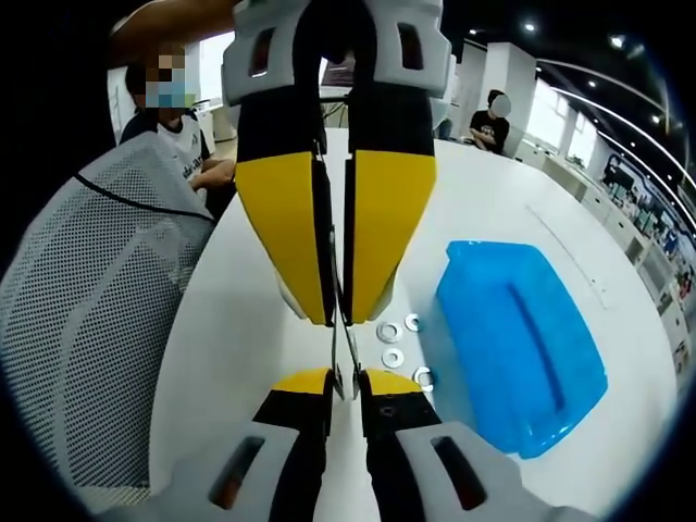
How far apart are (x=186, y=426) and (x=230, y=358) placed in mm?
67

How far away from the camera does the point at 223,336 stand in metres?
0.154

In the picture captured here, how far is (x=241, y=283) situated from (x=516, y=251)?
0.261 metres

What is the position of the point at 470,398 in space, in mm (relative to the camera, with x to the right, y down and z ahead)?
(86, 96, 129)

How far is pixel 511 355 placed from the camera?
5.99 inches

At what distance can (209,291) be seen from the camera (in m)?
0.182

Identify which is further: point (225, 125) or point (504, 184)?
point (225, 125)

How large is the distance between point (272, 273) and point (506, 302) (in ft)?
0.762

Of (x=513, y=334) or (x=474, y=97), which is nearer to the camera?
(x=513, y=334)

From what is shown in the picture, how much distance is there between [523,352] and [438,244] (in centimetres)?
15.5

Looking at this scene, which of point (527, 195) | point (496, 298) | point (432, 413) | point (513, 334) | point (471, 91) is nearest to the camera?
point (432, 413)

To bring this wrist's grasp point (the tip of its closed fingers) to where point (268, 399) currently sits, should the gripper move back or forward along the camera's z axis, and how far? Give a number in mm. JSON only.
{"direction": "back", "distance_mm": 48}

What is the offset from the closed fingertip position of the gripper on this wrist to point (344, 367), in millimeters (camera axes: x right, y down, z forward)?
(-8, 8, 23)

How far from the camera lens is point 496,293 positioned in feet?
0.662

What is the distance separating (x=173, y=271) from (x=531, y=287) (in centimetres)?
37.2

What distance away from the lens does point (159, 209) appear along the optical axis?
174mm

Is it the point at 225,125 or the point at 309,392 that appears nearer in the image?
the point at 309,392

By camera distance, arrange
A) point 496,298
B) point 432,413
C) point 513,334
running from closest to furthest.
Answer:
point 432,413
point 513,334
point 496,298

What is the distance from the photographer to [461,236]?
27.1 cm

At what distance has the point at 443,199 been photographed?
13.39 inches

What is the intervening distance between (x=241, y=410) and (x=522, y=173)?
0.941 meters

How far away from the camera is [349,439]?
0.112 meters

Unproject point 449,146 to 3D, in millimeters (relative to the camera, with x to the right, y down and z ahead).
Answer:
(335, -404, 652)

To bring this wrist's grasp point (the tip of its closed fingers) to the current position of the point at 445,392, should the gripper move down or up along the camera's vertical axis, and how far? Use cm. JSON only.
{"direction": "down", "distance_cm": 2.8}

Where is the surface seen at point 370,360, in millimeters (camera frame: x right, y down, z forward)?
(14, 67, 153)

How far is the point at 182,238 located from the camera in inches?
8.02

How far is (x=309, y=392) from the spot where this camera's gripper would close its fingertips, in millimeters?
46
